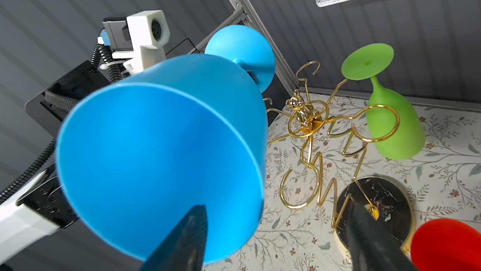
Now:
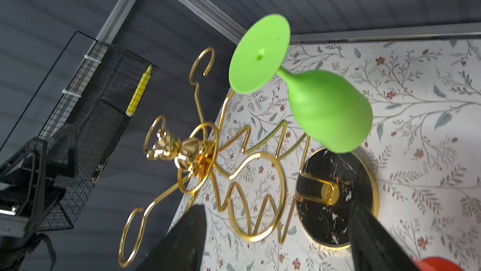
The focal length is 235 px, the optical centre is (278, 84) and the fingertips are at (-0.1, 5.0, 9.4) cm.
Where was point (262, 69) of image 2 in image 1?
[367, 70]
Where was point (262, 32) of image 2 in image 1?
[371, 49]
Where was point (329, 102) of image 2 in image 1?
[400, 112]
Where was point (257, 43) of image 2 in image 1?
[367, 54]
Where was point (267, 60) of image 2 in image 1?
[372, 66]
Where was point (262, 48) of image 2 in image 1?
[370, 58]
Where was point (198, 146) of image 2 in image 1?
[311, 110]
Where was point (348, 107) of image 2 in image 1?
[409, 126]
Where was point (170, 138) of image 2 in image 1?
[299, 97]
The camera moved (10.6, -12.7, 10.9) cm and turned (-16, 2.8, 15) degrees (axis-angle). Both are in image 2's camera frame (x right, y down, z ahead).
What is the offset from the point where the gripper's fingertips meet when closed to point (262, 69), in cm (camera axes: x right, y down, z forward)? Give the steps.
In image 1: (367, 70)
Lens distortion: small
Without the rotation = (367, 70) rotated by (16, -2.8, -15) degrees = (344, -20)
Shift in y = -20 - 69 = -89 px
Pixels from centre = -20 - 84 = -104 px
Depth = (focal length * move down - pixels from centre * move ahead) / shift = (235 * (-12.7) - (-104) * 10.9) / (-89) = (-2984.5 - (-1133.6)) / (-89) = -1850.9 / (-89) = 20.8 cm
Right of the camera = (x - centre x) * depth / focal length = (262 - 278) * 20.8 / 235 = -1.4 cm
Down from the camera = (y - centre y) * depth / focal length = (69 - 84) * 20.8 / 235 = -1.3 cm
From the fingertips = (right, down, depth) - fingertips = (-1.4, -1.3, 20.8) - (-0.1, 5.0, 9.4) = (-1.3, -6.3, 11.4) cm
Between the fingers? no
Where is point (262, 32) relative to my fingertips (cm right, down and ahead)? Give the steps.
In image 1: (371, 49)
Lens distortion: small
Without the rotation = (371, 49) rotated by (16, -2.8, -15) degrees = (344, -45)
Shift in x = 344 - 262 = 82 px
Pixels from centre = 344 - 278 = 66 px
Depth = (focal length * move right - pixels from centre * move ahead) / shift = (235 * 10.6 - 66 * 10.9) / 82 = (2491 - 719.4) / 82 = 1771.6 / 82 = 21.6 cm
Right of the camera ~ -1.4 cm
Down from the camera ~ -4.5 cm
From the fingertips = (right, down, depth) - fingertips = (-1.4, -4.5, 21.6) - (-0.1, 5.0, 9.4) = (-1.3, -9.5, 12.2) cm
Between the fingers? no
